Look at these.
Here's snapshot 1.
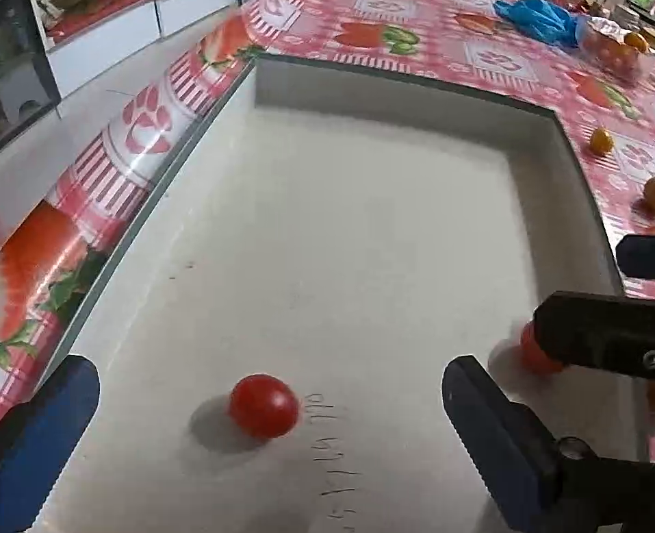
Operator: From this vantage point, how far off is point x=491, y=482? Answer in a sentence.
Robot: Looking through the camera, point x=491, y=482 is about 0.082 m away.
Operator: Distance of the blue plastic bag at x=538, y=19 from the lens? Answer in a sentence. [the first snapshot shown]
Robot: Measured from the camera, the blue plastic bag at x=538, y=19 is 0.432 m away.
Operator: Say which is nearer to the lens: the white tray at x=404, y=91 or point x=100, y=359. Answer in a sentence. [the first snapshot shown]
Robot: Looking at the white tray at x=404, y=91 and point x=100, y=359, what sits nearer the lens is point x=100, y=359.
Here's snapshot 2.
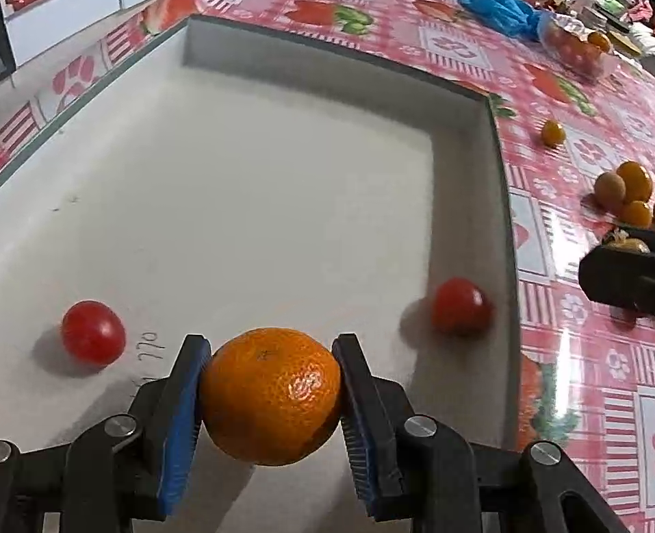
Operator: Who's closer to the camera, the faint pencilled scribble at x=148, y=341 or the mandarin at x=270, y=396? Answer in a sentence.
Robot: Of the faint pencilled scribble at x=148, y=341 and the mandarin at x=270, y=396, the camera is closer to the mandarin.
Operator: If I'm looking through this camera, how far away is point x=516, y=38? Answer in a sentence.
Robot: Seen from the camera, point x=516, y=38 lies at a depth of 0.449 m.
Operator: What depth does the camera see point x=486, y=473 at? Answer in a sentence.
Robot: The distance from the camera to point x=486, y=473 is 0.074 m.
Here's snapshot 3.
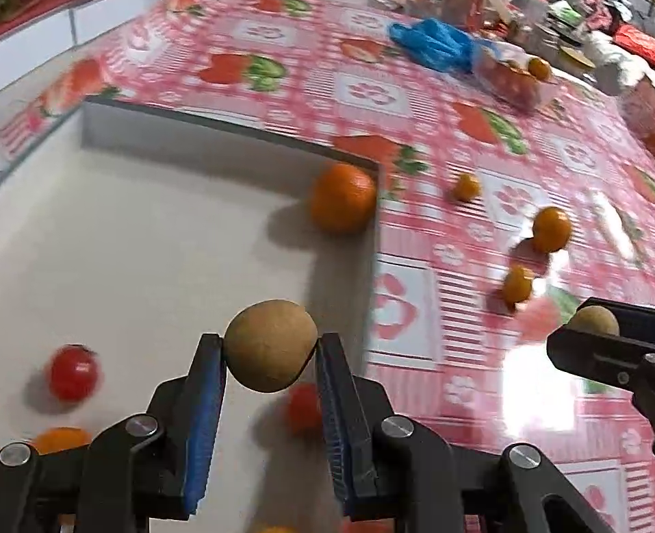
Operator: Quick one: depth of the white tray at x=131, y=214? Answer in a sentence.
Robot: Seen from the camera, the white tray at x=131, y=214 lies at a depth of 0.227 m.
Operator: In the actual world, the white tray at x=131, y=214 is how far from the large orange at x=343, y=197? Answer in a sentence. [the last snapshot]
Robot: The actual distance between the white tray at x=131, y=214 and the large orange at x=343, y=197 is close to 0.123 m.
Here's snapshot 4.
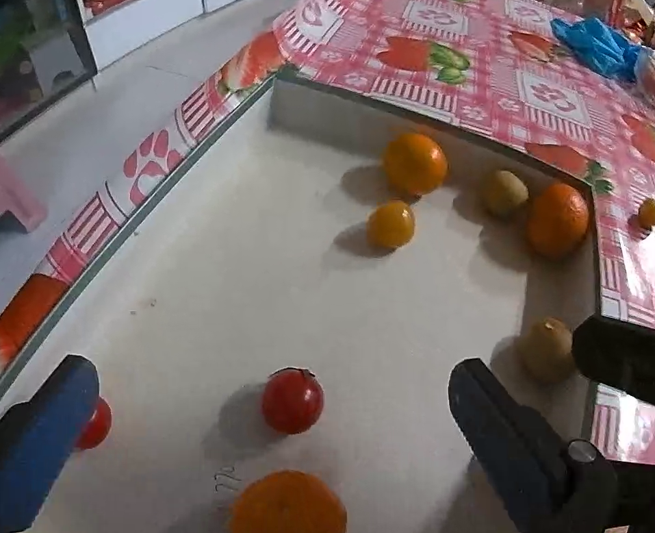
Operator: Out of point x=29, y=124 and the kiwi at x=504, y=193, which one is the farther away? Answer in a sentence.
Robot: Comparing the kiwi at x=504, y=193 and point x=29, y=124, the more distant object is point x=29, y=124.
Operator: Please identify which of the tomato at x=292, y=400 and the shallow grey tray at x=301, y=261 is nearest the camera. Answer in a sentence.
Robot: Looking at the tomato at x=292, y=400 and the shallow grey tray at x=301, y=261, what sits nearer the lens is the tomato.
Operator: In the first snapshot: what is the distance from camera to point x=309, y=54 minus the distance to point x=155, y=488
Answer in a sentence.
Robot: Measured from the camera, point x=309, y=54 sits behind point x=155, y=488 by 0.218 m.
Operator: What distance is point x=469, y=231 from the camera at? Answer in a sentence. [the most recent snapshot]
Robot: Point x=469, y=231 sits 0.227 m from the camera.
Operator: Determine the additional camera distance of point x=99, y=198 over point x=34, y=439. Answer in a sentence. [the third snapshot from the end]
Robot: Compared with point x=34, y=439, point x=99, y=198 is farther from the lens by 0.067 m.
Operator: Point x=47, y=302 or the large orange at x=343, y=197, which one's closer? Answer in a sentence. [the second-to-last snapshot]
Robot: Depth-wise, of the large orange at x=343, y=197 and point x=47, y=302, the nearer is point x=47, y=302.
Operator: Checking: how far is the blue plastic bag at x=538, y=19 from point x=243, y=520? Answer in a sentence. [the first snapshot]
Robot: As the crow flies, the blue plastic bag at x=538, y=19 to point x=243, y=520 is 0.590 m.
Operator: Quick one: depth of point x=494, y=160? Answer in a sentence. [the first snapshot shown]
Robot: The z-distance from the camera to point x=494, y=160 is 0.254 m.
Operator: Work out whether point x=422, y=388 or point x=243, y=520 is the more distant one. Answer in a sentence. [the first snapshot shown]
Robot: Of point x=422, y=388 and point x=243, y=520, the one farther from the camera is point x=422, y=388.
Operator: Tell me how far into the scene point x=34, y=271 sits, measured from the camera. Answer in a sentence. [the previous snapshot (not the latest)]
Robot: The camera is separated from point x=34, y=271 by 0.186 m.
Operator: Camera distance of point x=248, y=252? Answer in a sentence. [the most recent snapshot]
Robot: Along the camera's viewing axis, point x=248, y=252 is 0.207 m out.
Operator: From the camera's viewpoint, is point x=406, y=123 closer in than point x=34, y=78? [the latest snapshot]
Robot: Yes.
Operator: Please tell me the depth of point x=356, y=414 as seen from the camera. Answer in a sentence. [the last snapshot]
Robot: Looking through the camera, point x=356, y=414 is about 0.165 m away.
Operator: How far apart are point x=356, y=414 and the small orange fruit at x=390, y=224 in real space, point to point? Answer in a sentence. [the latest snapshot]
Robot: In the real scene, point x=356, y=414 and the small orange fruit at x=390, y=224 are separated by 0.092 m, point to point.
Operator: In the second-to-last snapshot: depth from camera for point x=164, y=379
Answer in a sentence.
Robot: From the lens, point x=164, y=379 is about 0.172 m away.
